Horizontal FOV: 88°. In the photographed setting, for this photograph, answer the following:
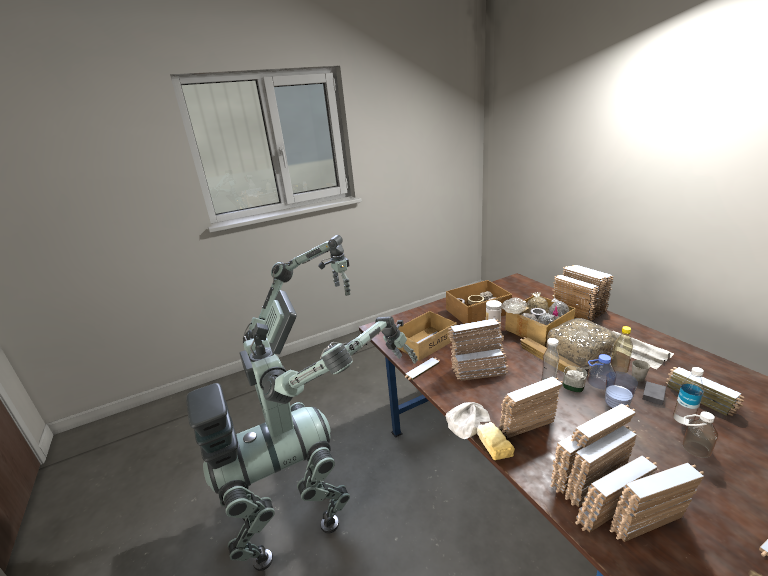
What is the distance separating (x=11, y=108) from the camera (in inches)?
86.67

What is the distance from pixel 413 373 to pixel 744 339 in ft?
6.60

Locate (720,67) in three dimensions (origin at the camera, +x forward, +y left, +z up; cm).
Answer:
(209.0, -175.3, 114.9)

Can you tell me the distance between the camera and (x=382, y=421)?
268.8 cm

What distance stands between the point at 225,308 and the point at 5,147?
1569 mm

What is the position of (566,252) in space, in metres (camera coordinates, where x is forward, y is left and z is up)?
(3.265, -1.485, 0.289)

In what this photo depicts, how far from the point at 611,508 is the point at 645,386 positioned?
2.225ft

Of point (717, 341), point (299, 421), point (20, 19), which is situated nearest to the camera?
point (299, 421)

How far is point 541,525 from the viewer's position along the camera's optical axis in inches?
77.16

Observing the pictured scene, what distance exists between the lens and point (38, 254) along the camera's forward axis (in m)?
2.47

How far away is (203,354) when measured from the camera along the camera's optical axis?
10.425 ft

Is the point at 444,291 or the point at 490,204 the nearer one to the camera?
the point at 490,204

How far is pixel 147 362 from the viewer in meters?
3.00

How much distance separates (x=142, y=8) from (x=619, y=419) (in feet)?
10.24

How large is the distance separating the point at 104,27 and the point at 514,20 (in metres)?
2.79

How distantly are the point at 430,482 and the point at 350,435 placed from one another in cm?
61.4

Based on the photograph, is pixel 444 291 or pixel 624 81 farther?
pixel 444 291

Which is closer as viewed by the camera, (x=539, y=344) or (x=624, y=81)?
(x=539, y=344)

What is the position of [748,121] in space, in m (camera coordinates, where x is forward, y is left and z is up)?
(2.050, -1.862, 0.851)

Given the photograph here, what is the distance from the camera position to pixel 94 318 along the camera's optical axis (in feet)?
8.97

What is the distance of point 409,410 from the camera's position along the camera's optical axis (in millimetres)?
2761

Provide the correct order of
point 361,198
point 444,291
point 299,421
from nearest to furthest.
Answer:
point 299,421 → point 361,198 → point 444,291

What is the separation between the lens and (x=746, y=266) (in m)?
2.22
